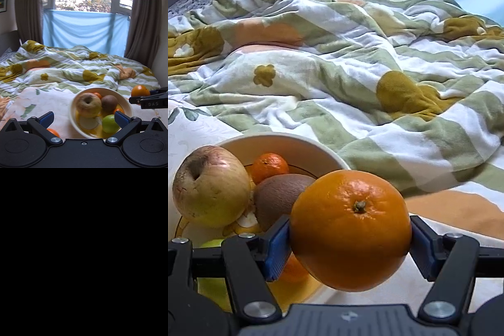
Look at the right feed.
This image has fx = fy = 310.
### Planning a pinch grasp on the orange at x=350, y=231: how wide is it? Answer in inches.
around 1.9 inches

### which is deeper the bowl at x=302, y=146 or the bed at x=487, y=125
the bed

